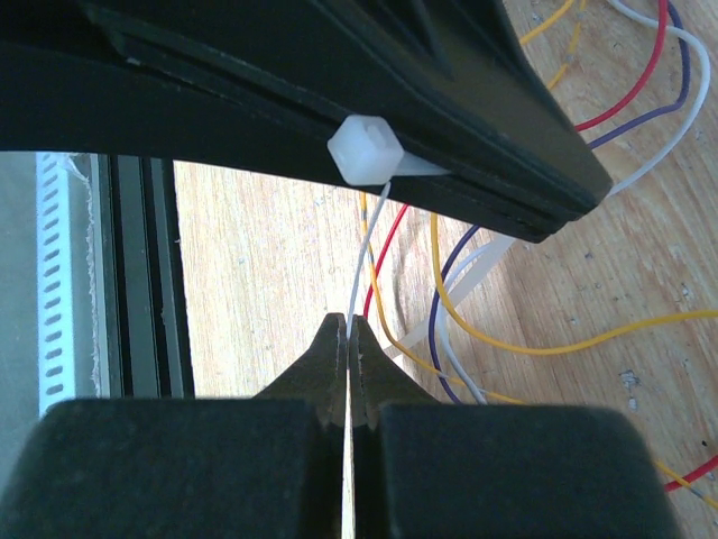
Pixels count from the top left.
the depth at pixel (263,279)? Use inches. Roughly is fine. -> 8 inches
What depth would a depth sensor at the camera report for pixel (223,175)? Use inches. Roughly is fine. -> 9 inches
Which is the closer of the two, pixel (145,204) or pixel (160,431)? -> pixel (160,431)
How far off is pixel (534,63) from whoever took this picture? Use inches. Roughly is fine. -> 6 inches
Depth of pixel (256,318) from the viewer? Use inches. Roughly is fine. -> 8 inches
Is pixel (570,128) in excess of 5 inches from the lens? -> no
